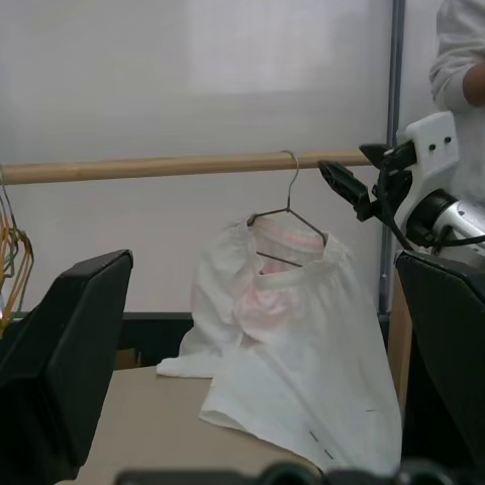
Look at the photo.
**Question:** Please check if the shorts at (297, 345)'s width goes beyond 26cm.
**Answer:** Yep.

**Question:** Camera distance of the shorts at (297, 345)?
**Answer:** Roughly 0.602m.

